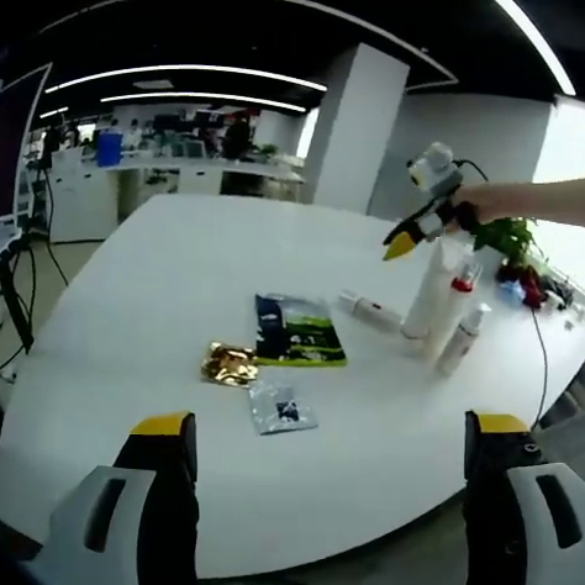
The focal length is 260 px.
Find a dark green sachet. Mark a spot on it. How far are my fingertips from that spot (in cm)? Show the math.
Where the fingertips would meet: at (317, 404), depth ≈ 12.4 cm
Dark green sachet: at (295, 333), depth ≈ 36.0 cm
Ahead = object depth - fingertip depth = 36.0 - 12.4 = 23.6 cm
Right of the fingertips ≈ -3.5 cm
Down from the fingertips ≈ -0.9 cm
Total distance = √(ahead² + right² + down²) = √(23.6² + (-3.5)² + (-0.9)²) = 23.9 cm
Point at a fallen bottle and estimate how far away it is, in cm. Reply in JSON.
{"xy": [368, 309], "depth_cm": 42.4}
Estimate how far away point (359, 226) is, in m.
1.033
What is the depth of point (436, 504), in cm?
18.3
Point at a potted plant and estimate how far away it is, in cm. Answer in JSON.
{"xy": [507, 235], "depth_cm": 81.6}
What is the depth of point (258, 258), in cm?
53.9
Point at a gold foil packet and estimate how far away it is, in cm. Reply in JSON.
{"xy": [228, 363], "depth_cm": 28.5}
